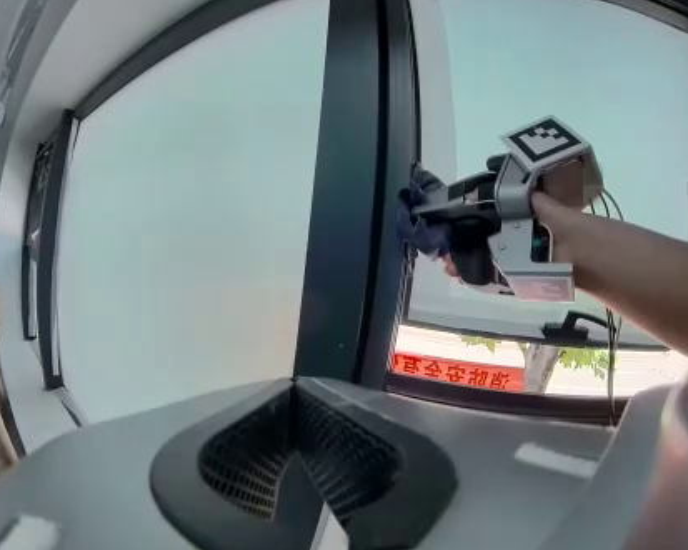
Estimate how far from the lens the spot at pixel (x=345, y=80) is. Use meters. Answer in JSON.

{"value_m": 0.278}

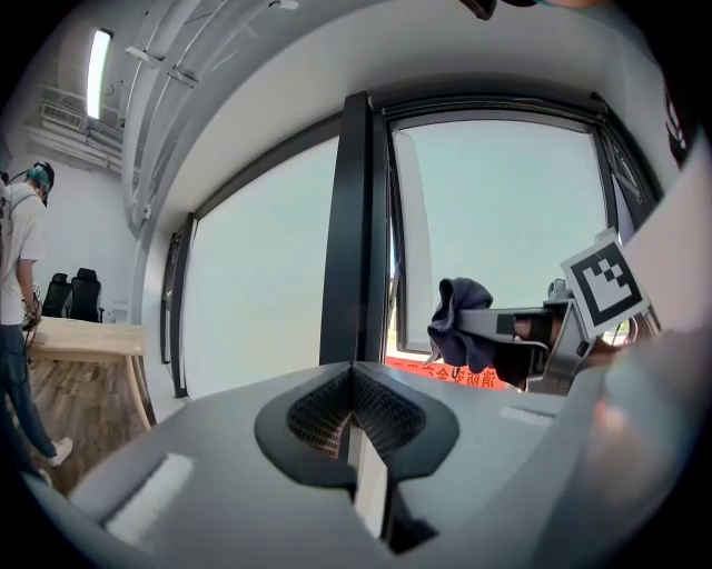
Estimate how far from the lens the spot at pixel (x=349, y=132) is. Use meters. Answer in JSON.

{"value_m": 0.361}

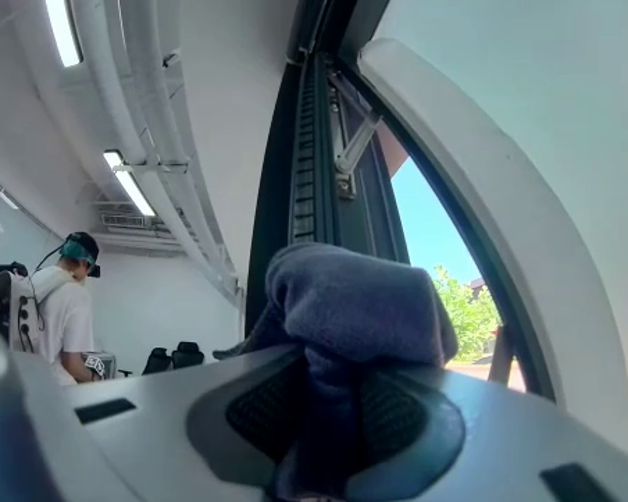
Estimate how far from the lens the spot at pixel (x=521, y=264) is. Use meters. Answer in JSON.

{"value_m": 0.158}

